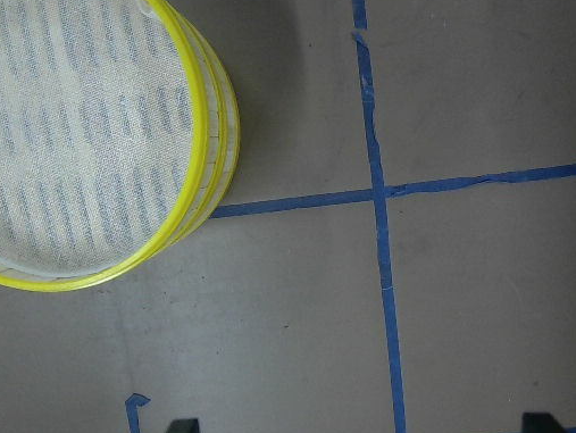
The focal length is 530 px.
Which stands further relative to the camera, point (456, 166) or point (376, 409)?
point (376, 409)

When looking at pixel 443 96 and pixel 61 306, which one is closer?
pixel 443 96

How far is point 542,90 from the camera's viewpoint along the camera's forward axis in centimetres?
42.1

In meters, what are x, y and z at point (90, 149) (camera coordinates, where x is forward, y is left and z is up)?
(0.372, 0.135, 0.046)

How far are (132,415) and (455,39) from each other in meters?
0.432

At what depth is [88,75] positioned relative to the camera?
36.4 cm

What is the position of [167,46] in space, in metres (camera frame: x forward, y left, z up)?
(0.352, 0.078, 0.110)

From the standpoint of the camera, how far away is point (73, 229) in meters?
0.380

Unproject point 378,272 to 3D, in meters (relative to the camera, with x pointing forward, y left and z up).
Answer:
(0.452, -0.079, -0.048)

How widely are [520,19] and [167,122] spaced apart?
286mm

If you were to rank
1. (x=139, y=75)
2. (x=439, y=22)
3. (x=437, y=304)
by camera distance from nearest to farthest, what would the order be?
1. (x=139, y=75)
2. (x=439, y=22)
3. (x=437, y=304)

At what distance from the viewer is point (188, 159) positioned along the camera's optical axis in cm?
36.4

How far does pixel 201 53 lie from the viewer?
355mm

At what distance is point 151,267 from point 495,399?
328mm

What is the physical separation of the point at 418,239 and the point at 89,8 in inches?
11.76

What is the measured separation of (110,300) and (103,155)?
0.522ft

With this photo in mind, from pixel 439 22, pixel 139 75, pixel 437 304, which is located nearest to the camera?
pixel 139 75

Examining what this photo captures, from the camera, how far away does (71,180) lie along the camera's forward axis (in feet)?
1.232

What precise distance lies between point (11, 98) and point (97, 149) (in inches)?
2.59

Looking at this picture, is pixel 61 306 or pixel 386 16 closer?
pixel 386 16

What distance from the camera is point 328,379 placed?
46.8 cm

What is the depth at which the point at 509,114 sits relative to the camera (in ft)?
1.397

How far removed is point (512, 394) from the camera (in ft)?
1.498
